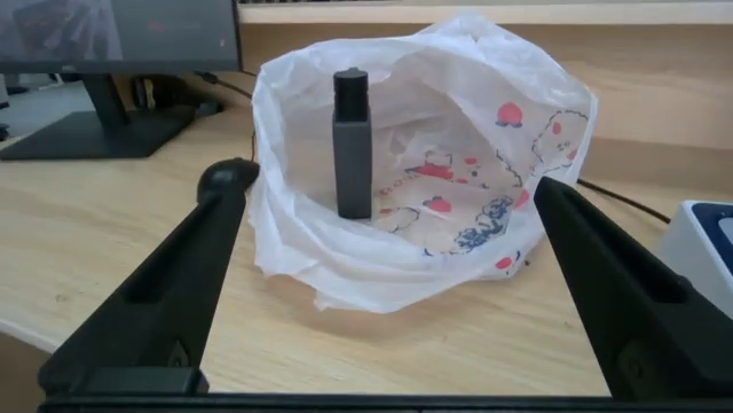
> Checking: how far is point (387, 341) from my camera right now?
10.3 inches.
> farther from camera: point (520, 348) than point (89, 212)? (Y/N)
N.
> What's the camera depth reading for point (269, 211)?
12.0 inches.
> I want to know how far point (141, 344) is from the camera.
2.6 inches.
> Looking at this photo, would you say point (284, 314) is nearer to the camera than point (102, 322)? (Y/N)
N.
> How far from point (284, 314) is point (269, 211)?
3.2 inches.
